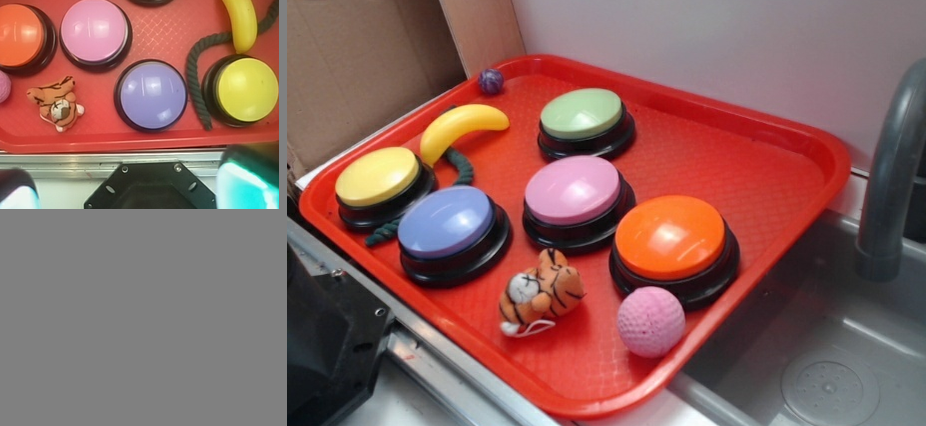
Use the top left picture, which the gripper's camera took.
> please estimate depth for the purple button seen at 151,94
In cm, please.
25.9 centimeters.
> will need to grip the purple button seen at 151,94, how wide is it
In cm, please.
8.1 centimeters.
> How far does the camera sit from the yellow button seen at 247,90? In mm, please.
256 millimeters.
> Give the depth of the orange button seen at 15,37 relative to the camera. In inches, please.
10.2 inches.
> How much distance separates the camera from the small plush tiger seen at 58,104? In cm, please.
26.4 centimeters.
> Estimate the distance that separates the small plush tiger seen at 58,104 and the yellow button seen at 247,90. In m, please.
0.209 meters.
